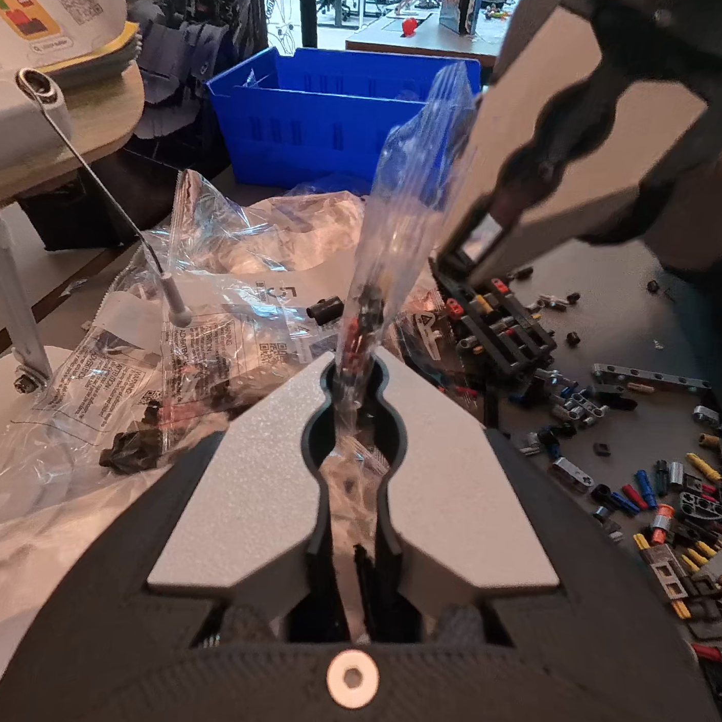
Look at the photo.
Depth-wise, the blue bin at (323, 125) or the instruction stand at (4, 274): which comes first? the instruction stand
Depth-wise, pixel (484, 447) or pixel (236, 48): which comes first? pixel (484, 447)
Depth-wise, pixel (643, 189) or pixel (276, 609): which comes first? pixel (276, 609)
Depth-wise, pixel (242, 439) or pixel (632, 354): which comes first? pixel (242, 439)
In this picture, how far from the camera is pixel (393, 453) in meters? 0.101 m
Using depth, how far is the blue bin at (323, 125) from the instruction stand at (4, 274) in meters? 0.356 m
